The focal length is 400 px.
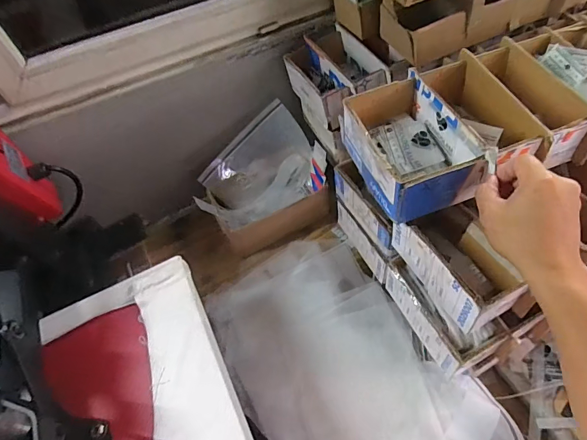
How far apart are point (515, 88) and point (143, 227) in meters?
0.73

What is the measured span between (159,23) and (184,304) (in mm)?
434

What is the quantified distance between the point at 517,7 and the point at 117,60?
64.7 cm

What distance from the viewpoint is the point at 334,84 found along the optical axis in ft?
2.27

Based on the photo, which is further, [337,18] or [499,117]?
[337,18]

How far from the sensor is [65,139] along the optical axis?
0.69 metres

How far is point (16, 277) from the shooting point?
54.8 centimetres

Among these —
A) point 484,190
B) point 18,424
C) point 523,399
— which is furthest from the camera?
point 523,399

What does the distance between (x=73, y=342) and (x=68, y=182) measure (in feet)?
0.92

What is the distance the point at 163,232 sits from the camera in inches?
33.13

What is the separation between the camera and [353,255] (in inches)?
28.06

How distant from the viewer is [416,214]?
18.03 inches

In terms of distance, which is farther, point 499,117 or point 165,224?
point 165,224

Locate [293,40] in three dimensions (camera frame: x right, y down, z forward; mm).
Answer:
(2, -324, 722)

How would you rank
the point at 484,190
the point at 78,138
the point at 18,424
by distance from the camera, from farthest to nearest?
the point at 78,138 → the point at 18,424 → the point at 484,190

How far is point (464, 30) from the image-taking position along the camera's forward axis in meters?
0.60

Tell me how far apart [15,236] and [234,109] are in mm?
415

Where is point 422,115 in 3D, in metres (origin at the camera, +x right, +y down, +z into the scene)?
(0.168, -0.135, 0.502)

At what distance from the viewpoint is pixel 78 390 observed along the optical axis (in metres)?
0.50

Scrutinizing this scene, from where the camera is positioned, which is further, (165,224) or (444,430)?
(165,224)

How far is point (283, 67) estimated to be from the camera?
2.430 feet

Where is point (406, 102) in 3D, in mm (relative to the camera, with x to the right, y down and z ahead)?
(148, -153, 508)

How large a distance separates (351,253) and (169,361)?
348 mm
